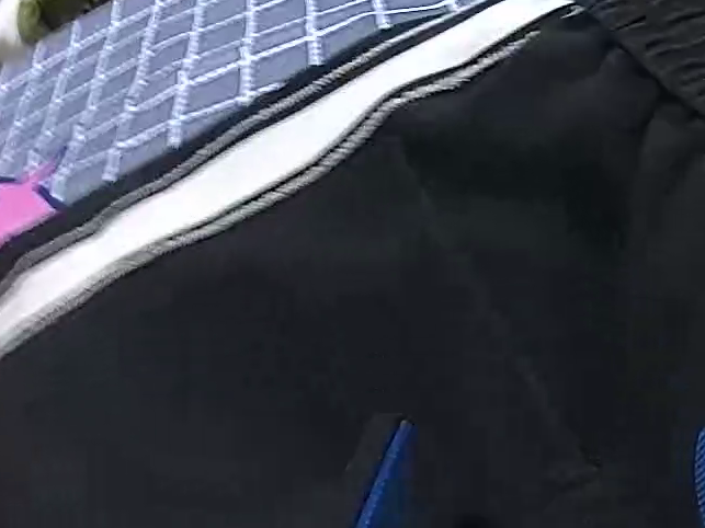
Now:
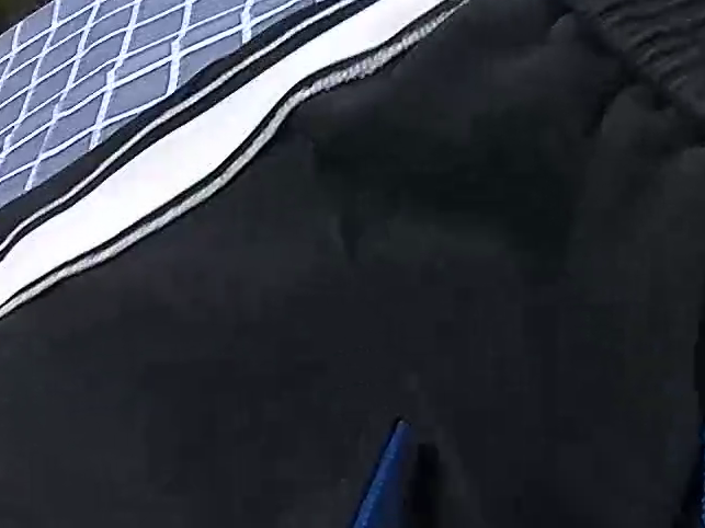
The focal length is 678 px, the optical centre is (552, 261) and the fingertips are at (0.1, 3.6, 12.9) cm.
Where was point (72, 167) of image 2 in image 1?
[158, 157]
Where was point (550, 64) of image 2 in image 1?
[603, 86]
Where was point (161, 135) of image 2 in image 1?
[253, 131]
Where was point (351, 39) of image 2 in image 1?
[433, 59]
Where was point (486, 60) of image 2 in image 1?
[550, 82]
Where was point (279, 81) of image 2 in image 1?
[369, 90]
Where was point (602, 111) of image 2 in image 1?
[645, 123]
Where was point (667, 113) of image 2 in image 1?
[696, 123]
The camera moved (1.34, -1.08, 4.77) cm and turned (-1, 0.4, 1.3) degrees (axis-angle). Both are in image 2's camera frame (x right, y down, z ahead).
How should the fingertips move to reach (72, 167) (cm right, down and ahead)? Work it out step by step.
Same point in image 1: (158, 157)
Lens distortion: too large to triangulate
Estimated depth ≈ 21.8 cm
Right of the camera ≈ -19.1 cm
Down from the camera ≈ -3.7 cm
From the fingertips = (right, down, depth) - fingertips = (-19.1, -3.7, 21.8) - (0.1, 3.6, 12.9) = (-19.2, -7.3, 8.9) cm
Would closing now pinch that exact spot? no
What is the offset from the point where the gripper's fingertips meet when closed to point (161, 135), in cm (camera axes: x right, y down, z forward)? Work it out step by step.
Same point in image 1: (253, 131)
Lens distortion: too large to triangulate
Estimated depth ≈ 20.7 cm
Right of the camera ≈ -13.8 cm
Down from the camera ≈ -4.4 cm
From the fingertips = (right, down, depth) - fingertips = (-13.8, -4.4, 20.7) - (0.1, 3.6, 12.9) = (-13.9, -8.0, 7.8) cm
Would closing now pinch that exact spot? no
